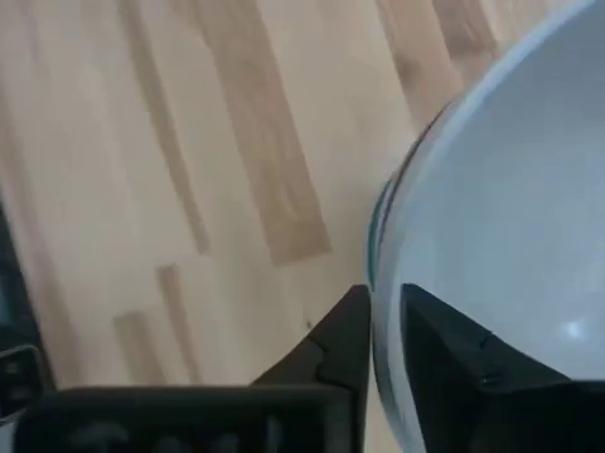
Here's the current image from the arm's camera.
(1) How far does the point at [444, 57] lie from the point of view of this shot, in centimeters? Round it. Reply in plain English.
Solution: The distance from the camera to the point at [444, 57] is 31 centimeters.
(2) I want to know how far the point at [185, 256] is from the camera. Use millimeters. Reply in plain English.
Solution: From the lens, the point at [185, 256] is about 323 millimeters away.
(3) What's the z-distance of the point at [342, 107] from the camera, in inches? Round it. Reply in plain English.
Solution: The estimated depth of the point at [342, 107] from the camera is 12 inches.
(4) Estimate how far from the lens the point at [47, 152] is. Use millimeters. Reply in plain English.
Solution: The point at [47, 152] sits 335 millimeters from the camera.
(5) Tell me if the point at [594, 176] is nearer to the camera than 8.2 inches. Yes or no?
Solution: Yes.
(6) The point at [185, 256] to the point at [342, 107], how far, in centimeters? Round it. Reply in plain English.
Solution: The segment joining the point at [185, 256] and the point at [342, 107] has a length of 17 centimeters.
